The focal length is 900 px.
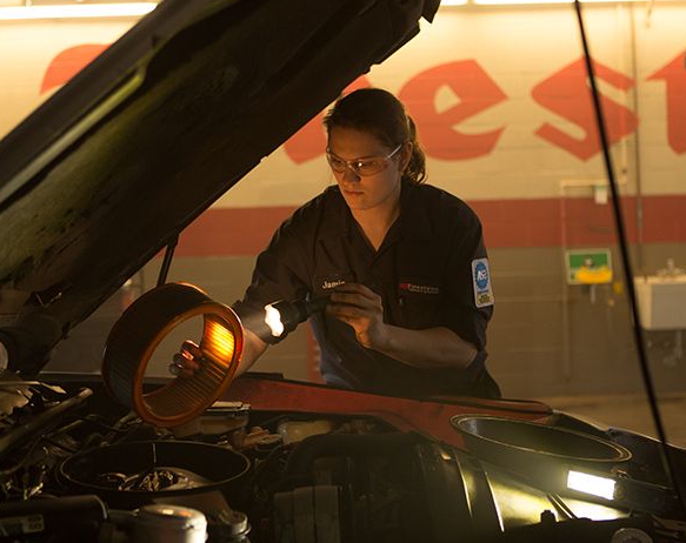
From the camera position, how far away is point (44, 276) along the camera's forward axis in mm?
1494

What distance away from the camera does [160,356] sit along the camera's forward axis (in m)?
4.01

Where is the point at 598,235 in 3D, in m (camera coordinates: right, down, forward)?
(1.75, -0.25, 6.12)

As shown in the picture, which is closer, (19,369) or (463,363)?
(19,369)

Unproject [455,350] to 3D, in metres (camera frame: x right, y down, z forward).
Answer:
(0.26, 0.19, 2.10)

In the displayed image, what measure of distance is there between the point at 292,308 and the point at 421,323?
0.62 m

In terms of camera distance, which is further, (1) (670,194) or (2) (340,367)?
(1) (670,194)

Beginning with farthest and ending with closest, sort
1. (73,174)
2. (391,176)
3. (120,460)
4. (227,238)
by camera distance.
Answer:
(227,238), (391,176), (120,460), (73,174)

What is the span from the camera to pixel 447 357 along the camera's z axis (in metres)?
2.09

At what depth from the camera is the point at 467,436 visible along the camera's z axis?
4.47 ft

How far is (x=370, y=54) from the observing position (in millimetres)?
1658

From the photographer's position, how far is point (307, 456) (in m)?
1.30

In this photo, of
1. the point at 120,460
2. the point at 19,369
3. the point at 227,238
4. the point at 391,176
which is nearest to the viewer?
the point at 120,460

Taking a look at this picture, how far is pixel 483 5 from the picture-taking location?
237 inches

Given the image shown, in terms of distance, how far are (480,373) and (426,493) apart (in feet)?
3.39

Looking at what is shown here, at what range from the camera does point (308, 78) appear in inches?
64.4

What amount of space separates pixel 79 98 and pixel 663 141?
588 centimetres

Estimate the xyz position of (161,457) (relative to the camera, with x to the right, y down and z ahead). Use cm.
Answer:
(-28, 28, 138)

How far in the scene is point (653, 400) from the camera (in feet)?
2.99

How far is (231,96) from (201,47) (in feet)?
1.24

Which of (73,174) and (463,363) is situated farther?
(463,363)

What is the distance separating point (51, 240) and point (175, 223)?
366 mm

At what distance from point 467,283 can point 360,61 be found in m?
0.70
